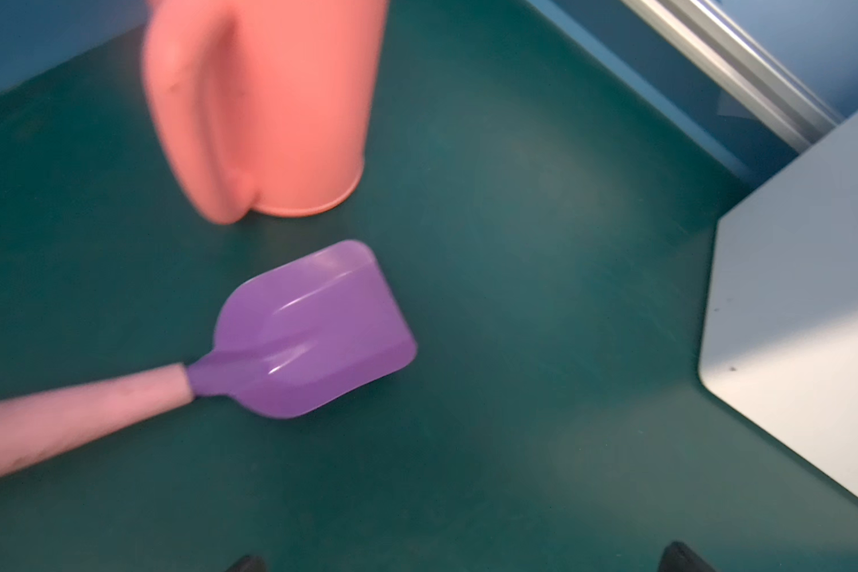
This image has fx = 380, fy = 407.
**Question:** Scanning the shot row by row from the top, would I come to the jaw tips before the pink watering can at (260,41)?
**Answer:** No.

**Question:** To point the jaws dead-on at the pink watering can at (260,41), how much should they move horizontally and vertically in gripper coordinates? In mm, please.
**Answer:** 67 millimeters left, then 116 millimeters up.

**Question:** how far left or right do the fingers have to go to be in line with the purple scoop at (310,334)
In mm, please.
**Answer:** 69 millimeters left.

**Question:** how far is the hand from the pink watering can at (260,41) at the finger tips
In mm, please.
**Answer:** 171 millimeters.

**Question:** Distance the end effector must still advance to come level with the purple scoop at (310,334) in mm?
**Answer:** 109 millimeters.

